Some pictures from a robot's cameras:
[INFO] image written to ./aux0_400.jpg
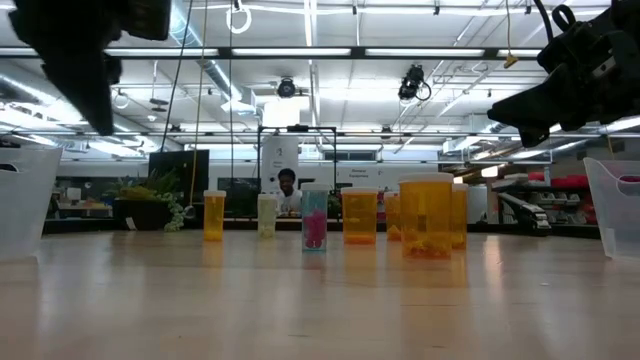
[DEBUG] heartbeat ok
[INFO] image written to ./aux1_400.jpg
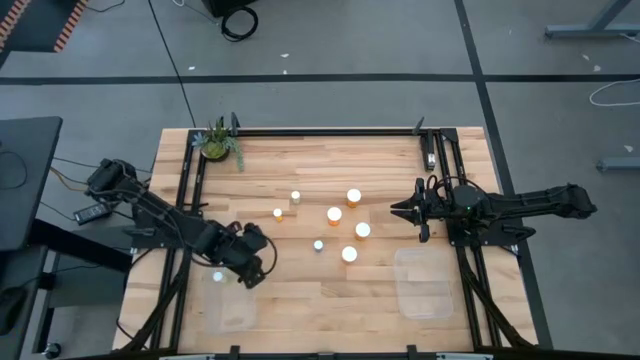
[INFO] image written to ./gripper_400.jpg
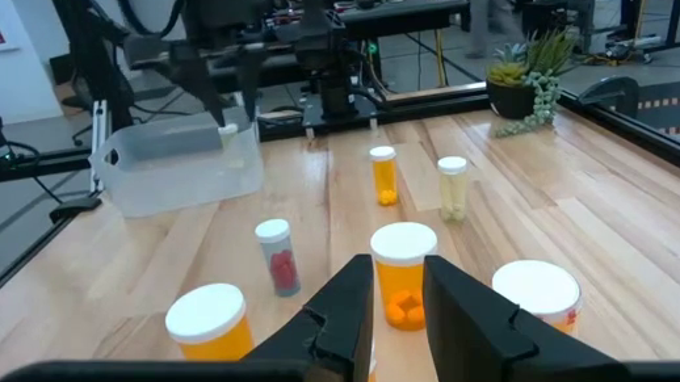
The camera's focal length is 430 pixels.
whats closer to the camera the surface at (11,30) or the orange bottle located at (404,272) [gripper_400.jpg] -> orange bottle located at (404,272)
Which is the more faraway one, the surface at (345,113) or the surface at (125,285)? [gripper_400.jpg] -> surface at (345,113)
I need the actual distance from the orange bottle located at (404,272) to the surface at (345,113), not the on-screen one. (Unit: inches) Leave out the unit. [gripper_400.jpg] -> 19.3
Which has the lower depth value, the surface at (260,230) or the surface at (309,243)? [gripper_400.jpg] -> surface at (260,230)
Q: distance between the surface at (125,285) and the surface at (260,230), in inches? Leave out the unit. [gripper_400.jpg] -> 6.5
